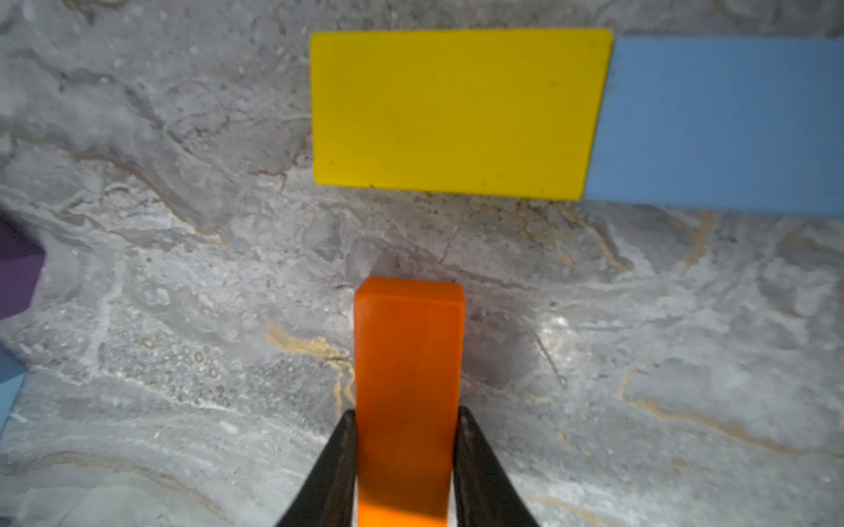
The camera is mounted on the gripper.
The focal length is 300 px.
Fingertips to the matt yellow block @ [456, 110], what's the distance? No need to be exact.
9 centimeters

